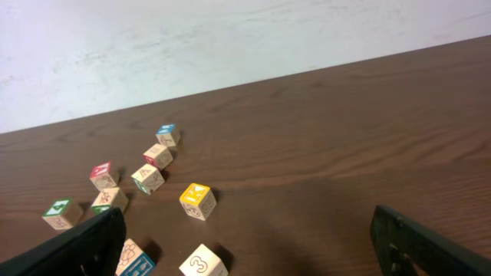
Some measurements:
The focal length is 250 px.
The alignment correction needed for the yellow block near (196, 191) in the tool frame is 2 in left and 5 in down.
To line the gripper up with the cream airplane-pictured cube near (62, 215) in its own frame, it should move 10 in left and 6 in down.
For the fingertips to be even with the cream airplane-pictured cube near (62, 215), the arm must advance 7 in.
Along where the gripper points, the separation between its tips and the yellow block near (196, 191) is 7 in.
